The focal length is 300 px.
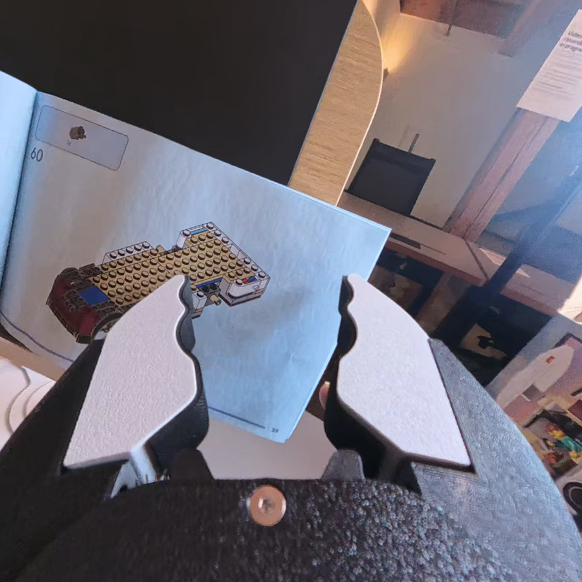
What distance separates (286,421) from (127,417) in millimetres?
115

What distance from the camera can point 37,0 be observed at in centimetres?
13.5

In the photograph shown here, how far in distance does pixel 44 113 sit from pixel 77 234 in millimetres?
62

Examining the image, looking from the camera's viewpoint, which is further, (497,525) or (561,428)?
(561,428)

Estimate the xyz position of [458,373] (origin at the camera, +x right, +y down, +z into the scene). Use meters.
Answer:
(0.043, 0.022, 0.082)

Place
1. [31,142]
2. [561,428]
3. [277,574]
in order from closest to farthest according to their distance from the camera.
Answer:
1. [277,574]
2. [31,142]
3. [561,428]

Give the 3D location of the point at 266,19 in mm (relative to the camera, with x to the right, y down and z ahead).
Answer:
(-12, -120, 135)

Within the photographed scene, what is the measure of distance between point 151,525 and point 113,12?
20.0cm

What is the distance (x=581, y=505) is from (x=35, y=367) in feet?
1.05

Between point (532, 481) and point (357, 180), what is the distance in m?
2.35

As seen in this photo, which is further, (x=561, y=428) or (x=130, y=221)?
(x=561, y=428)

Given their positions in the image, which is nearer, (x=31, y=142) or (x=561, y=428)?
(x=31, y=142)

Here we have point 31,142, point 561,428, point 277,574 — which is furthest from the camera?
point 561,428

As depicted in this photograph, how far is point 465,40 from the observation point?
5194mm

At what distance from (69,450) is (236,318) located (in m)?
0.10

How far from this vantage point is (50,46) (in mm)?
138

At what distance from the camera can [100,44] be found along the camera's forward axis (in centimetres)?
13.8

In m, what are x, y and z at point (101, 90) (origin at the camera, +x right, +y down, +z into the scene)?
(-0.094, -0.098, 0.141)

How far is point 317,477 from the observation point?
326mm

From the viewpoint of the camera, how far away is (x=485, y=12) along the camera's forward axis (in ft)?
15.90

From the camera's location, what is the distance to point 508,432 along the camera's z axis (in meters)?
0.07

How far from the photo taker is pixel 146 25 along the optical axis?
13.6 centimetres

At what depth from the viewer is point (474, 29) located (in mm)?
5050
